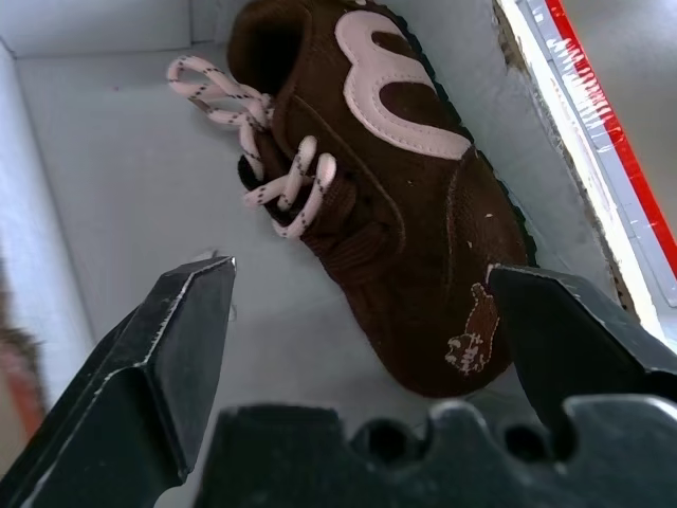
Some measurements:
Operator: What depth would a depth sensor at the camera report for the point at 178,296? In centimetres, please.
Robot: 7.2cm.
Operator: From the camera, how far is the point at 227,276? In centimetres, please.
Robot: 9.6cm.
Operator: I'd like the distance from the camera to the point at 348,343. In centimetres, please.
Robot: 15.7cm.
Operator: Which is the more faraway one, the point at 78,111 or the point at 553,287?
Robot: The point at 78,111.
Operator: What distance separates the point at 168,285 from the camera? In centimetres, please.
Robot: 7.5cm.
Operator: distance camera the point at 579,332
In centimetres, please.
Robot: 7.1cm.
